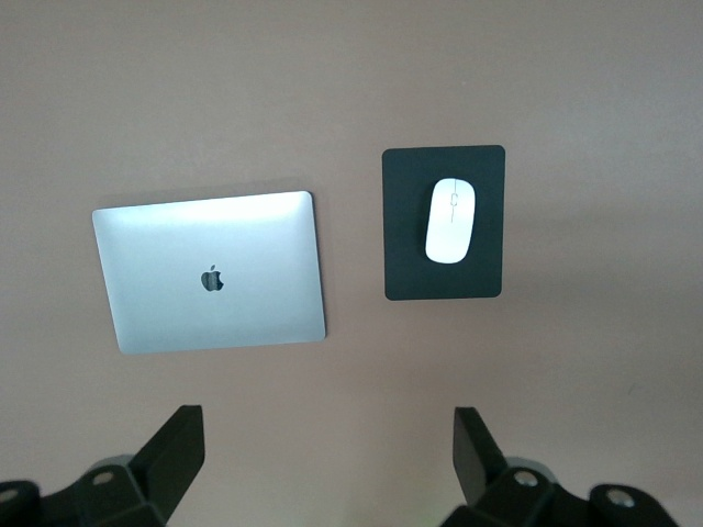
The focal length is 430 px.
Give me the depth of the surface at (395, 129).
Roughly 56.3cm.
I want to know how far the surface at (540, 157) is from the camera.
56.8cm.
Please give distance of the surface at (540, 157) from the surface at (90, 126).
Best guess: 60.7cm.
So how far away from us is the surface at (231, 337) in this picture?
About 61.6cm.
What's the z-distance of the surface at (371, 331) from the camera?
Roughly 61.9cm.
